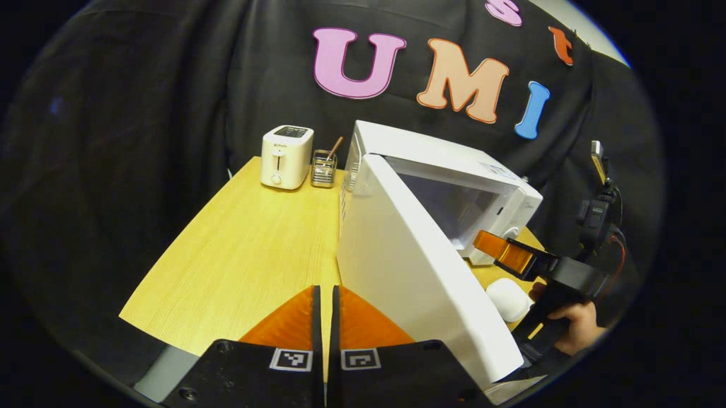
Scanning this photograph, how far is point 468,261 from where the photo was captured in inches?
20.18

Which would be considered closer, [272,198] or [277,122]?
[272,198]

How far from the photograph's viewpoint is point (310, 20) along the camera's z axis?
518mm

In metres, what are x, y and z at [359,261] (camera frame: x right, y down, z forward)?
(-0.003, 0.087, 0.289)

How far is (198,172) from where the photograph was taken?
0.593 meters

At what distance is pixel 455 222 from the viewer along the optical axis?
550mm

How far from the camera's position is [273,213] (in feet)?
1.616

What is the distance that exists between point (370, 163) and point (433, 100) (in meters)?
0.570

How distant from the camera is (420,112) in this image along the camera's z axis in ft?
2.365

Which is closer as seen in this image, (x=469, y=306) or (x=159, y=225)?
(x=469, y=306)

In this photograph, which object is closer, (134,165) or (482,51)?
(134,165)

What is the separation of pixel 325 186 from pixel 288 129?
0.237 m

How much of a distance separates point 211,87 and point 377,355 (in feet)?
2.632

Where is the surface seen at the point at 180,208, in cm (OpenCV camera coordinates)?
(-55.9, 2.5, 53.4)

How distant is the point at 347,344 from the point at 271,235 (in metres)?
0.392

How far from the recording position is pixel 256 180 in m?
0.587

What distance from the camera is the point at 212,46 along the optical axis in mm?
411
